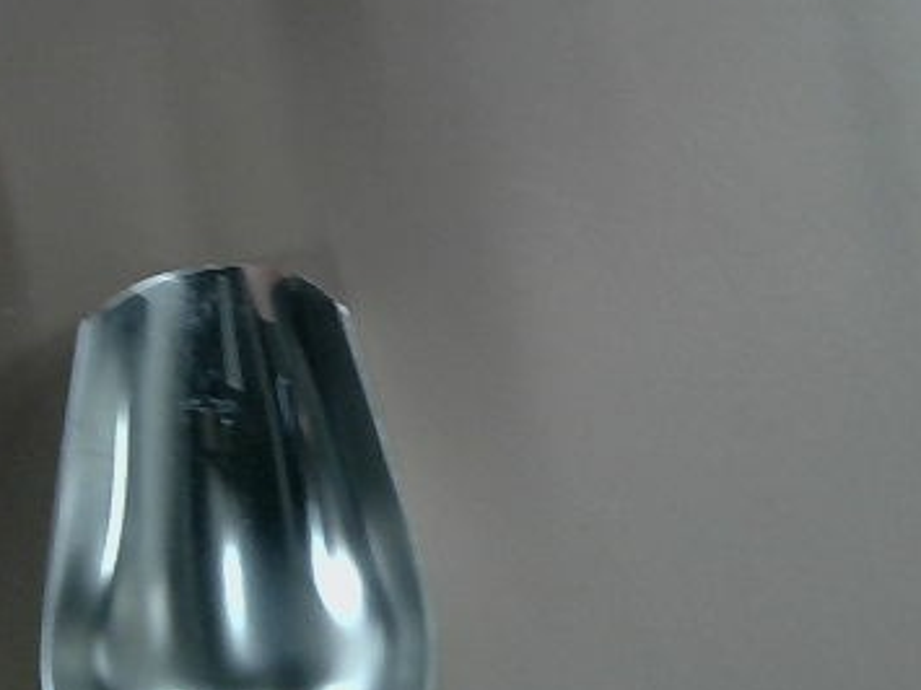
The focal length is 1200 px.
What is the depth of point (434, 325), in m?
0.338
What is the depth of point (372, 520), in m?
0.312
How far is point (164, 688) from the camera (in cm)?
30.7
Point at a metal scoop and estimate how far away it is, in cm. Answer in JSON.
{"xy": [234, 629], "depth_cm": 31.1}
